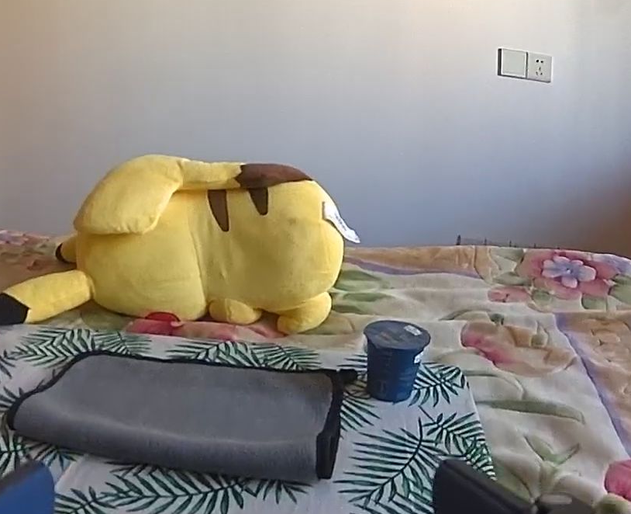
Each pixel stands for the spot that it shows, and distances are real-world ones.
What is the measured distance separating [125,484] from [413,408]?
29.7 cm

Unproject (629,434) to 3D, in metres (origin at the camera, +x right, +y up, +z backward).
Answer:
(0.365, -0.186, -0.562)

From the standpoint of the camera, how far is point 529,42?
1601 mm

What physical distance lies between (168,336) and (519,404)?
0.430 metres

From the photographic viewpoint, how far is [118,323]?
2.467ft

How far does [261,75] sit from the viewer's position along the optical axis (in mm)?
1715

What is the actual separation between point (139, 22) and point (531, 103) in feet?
4.097

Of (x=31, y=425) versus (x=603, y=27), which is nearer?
(x=31, y=425)

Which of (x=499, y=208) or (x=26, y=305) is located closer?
(x=26, y=305)

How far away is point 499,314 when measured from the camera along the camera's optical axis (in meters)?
0.850

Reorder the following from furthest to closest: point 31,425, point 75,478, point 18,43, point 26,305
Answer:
point 18,43 → point 26,305 → point 31,425 → point 75,478

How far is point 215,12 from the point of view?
1.663 m

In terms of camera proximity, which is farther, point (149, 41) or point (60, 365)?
point (149, 41)

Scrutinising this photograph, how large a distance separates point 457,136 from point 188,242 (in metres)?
1.176

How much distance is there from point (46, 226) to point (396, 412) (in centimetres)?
175.4

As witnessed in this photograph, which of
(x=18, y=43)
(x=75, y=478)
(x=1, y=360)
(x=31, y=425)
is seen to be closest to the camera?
(x=75, y=478)

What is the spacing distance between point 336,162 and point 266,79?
0.336 m

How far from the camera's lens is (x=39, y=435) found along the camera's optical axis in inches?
17.83

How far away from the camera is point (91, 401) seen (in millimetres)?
514

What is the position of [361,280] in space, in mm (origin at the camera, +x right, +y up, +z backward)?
(77, -38, -955)

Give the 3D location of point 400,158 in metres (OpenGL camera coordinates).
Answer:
(0.264, 0.305, -1.752)

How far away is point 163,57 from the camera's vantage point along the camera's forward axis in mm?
1719

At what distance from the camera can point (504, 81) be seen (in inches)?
64.77
